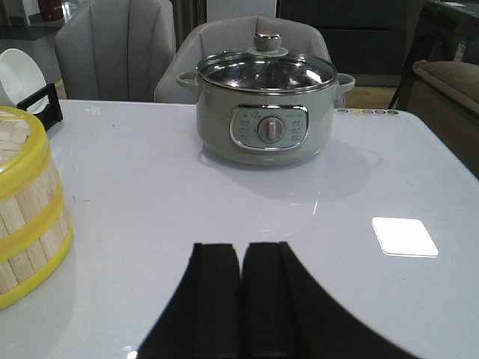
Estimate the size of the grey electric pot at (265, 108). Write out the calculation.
Actual size: about 25.6 cm
Opposite edges: (197, 65), (327, 138)
Apparent size = sqrt((327 - 197)^2 + (138 - 65)^2) = 149 px
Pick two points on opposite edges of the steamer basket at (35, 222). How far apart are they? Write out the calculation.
Actual size: about 18.7 cm
Opposite edges: (36, 117), (36, 286)
Apparent size = 286 - 117 = 169 px
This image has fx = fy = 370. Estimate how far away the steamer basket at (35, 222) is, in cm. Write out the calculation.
Depth = focal length * actual size / apparent size = 370 * 18.7 / 169 = 40.9 cm
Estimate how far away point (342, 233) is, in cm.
48.5
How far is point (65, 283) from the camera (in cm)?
40.9
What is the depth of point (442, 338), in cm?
36.0
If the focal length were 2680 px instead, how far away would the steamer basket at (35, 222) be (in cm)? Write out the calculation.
Depth = focal length * actual size / apparent size = 2680 * 18.7 / 169 = 296.5 cm
